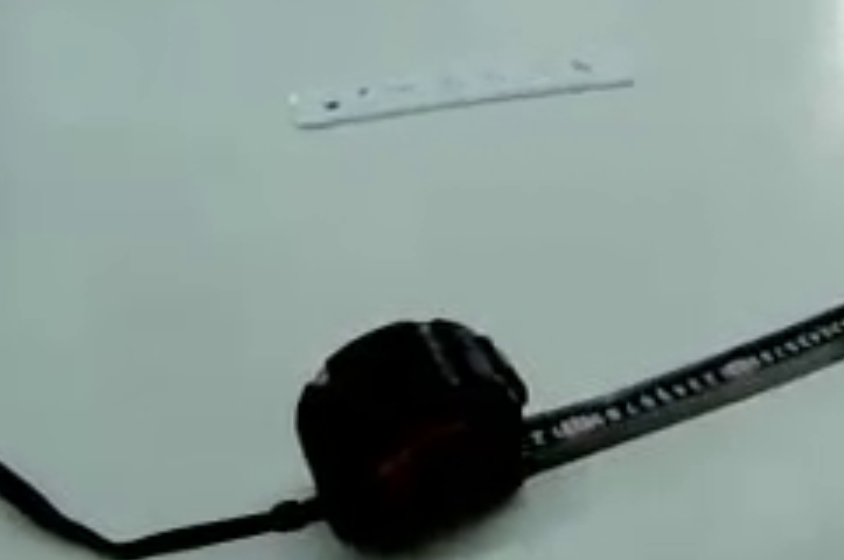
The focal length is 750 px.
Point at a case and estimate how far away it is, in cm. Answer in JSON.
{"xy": [418, 435], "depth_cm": 25.8}
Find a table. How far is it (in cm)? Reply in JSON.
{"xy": [348, 201], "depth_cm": 45.4}
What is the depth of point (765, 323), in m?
0.403
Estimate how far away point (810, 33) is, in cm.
80.2
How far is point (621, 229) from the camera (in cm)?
45.7
